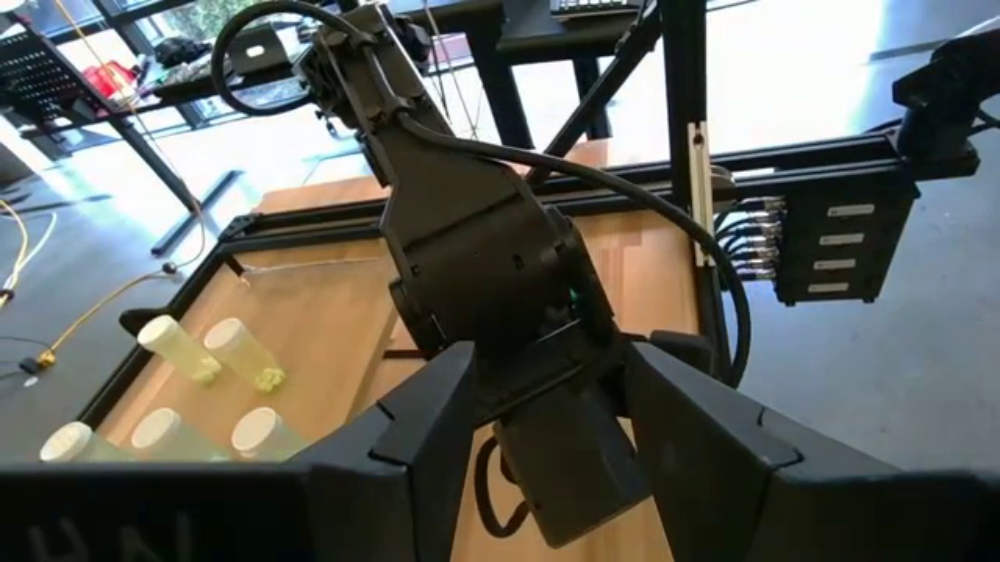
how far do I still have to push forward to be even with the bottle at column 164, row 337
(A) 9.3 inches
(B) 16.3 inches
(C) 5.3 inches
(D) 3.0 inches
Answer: A
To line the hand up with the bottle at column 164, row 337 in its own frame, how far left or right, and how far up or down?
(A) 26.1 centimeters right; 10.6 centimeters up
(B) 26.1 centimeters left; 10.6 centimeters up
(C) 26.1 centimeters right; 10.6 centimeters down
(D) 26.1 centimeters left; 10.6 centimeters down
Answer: D
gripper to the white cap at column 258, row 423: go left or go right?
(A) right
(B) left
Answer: B
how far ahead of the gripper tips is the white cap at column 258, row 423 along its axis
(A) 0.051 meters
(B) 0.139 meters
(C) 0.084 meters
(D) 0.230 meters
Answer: B
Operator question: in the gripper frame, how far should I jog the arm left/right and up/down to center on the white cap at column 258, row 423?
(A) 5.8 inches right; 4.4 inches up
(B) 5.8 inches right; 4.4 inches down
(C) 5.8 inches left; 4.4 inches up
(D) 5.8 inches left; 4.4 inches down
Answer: D
